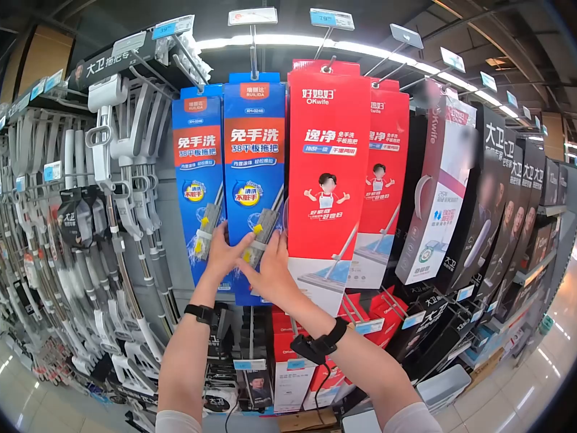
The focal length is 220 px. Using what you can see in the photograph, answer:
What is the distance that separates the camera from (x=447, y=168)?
0.393 m

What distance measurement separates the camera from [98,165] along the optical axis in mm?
383

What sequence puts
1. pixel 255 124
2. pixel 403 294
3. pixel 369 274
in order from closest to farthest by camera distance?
pixel 255 124
pixel 369 274
pixel 403 294

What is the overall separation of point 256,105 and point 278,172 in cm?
14.9

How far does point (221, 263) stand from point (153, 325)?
2.340ft

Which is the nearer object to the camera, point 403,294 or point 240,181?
point 240,181

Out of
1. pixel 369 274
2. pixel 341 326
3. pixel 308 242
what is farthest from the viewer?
pixel 369 274

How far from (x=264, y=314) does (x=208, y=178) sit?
22.84 inches

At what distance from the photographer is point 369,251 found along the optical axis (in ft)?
1.984

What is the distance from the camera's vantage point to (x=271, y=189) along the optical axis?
0.472 metres

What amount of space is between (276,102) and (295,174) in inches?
6.19

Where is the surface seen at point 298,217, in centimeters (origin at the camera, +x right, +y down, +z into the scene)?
(2.0, 0.1, 43.4)

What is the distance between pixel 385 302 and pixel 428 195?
0.435 metres

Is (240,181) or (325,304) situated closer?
(240,181)

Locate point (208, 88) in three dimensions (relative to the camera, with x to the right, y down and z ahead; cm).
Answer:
(-21.2, -34.6, 50.0)

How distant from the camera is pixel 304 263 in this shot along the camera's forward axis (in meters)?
0.483

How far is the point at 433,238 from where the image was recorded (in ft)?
1.586

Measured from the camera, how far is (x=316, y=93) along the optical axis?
33.0 cm

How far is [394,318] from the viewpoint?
0.684m

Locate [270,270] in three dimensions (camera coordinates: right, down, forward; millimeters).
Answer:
(-31, 94, 382)

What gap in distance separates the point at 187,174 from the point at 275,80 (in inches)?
12.51

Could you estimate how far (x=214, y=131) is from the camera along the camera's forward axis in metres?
0.483
